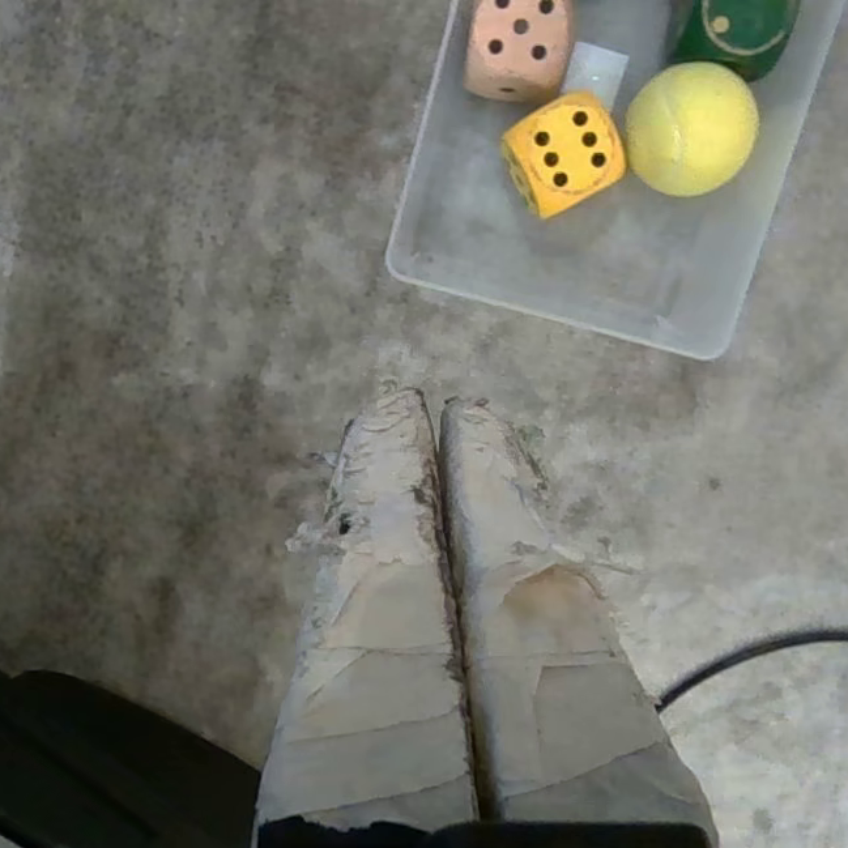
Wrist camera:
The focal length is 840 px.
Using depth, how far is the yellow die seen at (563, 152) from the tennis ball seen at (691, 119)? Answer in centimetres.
Estimated: 6.3 cm.
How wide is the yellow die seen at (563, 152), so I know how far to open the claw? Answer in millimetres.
It's about 57 mm across.
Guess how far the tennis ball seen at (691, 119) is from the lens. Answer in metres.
The tennis ball seen at (691, 119) sits about 0.412 m away.
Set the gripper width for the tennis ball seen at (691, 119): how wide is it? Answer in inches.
Around 2.5 in, I'd say.
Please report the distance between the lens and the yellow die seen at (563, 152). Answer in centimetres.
Looks like 42.8 cm.
